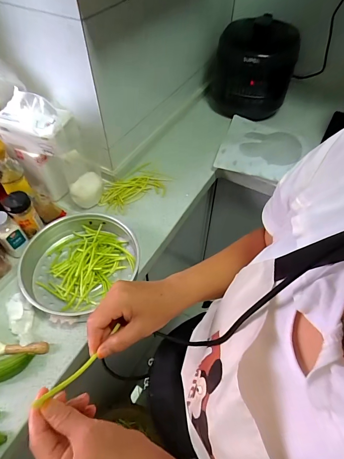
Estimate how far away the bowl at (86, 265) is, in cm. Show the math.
Endpoints: (18, 265), (139, 265)
True size ≈ 27.8 cm
Size in pixels = 139 - 18 = 121 px
Focal length ≈ 290 px
Distance = focal length · true size / size in pixels = 290 · 27.8 / 121 = 66.6 cm
